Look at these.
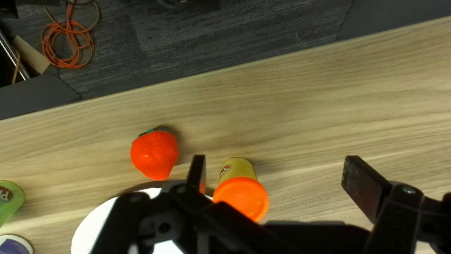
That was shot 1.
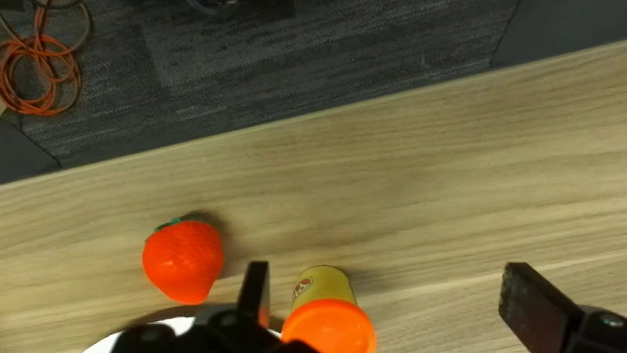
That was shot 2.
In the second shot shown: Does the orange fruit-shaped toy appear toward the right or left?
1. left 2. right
1
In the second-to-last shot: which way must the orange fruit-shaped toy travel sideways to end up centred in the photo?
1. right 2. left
1
